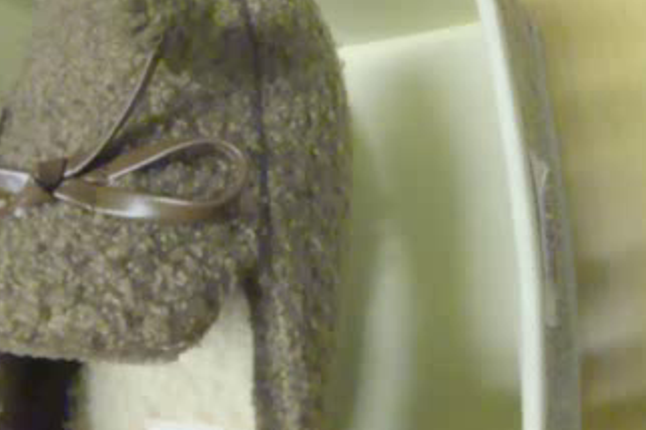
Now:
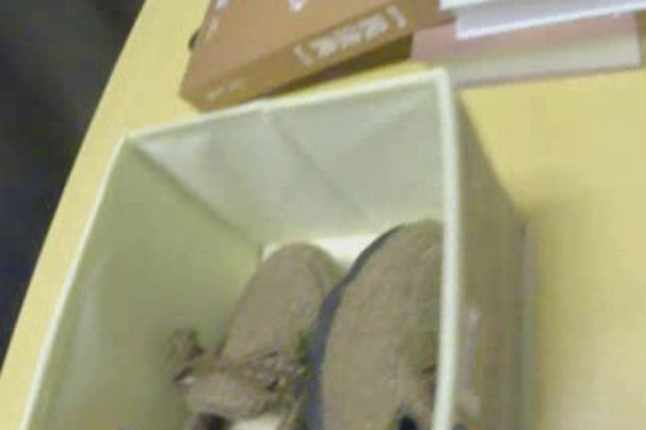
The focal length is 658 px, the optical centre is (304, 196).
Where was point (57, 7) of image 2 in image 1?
out of view
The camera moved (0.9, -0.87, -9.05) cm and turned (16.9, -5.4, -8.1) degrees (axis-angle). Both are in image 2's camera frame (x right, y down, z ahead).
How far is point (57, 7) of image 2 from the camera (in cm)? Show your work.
Same point in image 1: out of view, so can't triangulate
Depth ~ 85.6 cm
